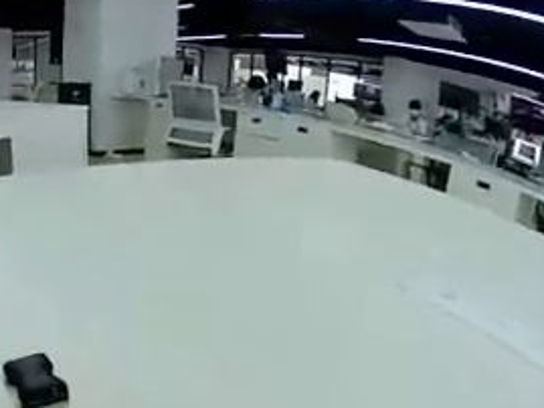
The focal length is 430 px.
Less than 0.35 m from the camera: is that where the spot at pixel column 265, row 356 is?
yep

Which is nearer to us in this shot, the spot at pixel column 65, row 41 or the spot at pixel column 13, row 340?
The spot at pixel column 13, row 340 is closer.

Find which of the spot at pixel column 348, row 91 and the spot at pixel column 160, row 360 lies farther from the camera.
That would be the spot at pixel column 348, row 91.

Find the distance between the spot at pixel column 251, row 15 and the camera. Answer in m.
Maybe 5.7 m.

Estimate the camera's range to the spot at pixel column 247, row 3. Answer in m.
The depth is 5.6 m.

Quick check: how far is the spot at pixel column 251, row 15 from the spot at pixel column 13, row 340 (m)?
roughly 6.1 m

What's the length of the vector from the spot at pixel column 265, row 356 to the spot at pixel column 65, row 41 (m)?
Just about 5.6 m.

